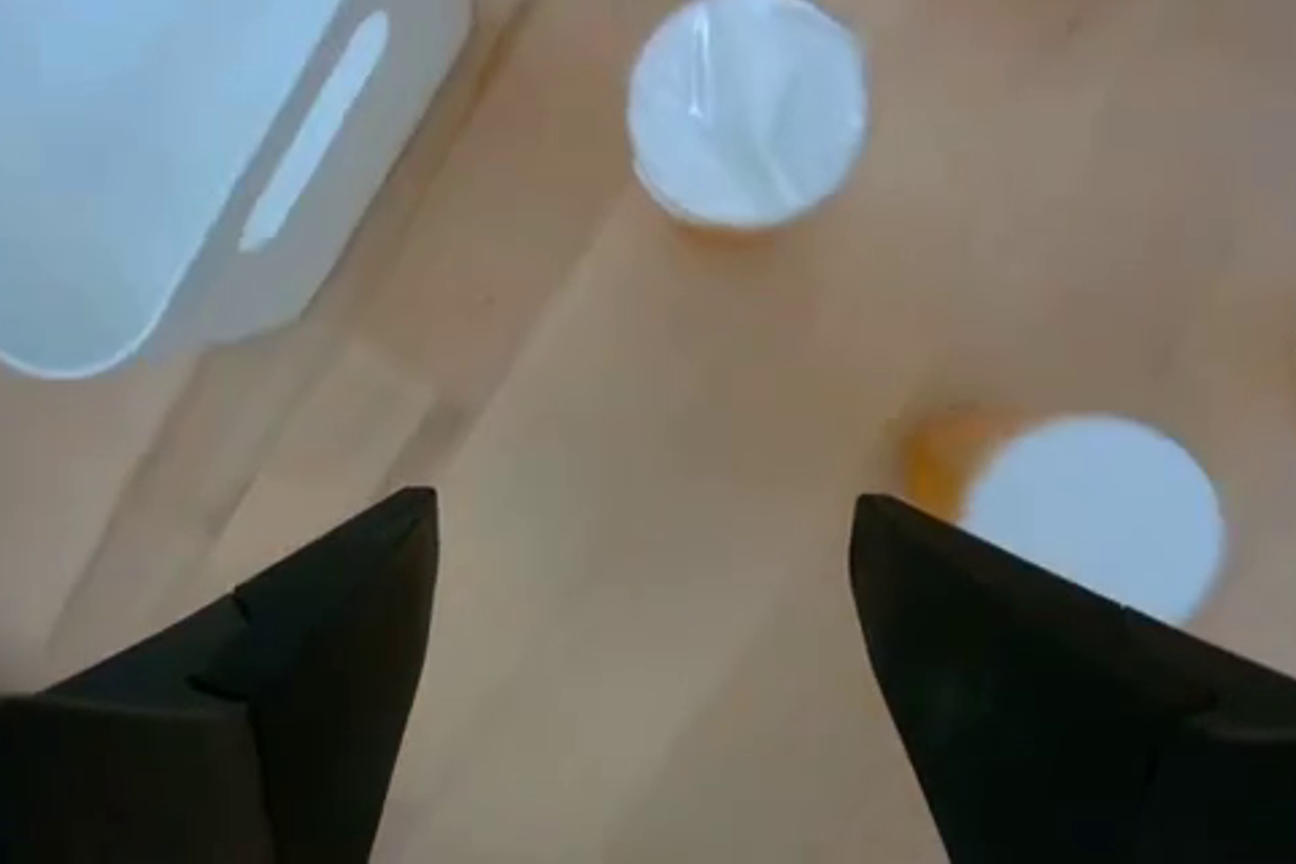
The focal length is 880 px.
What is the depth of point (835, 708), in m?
0.232
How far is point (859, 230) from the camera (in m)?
0.225
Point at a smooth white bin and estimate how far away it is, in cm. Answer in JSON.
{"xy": [68, 93], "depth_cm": 24.2}
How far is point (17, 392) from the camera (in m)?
0.255
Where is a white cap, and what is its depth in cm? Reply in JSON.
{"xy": [1089, 498], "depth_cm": 16.0}
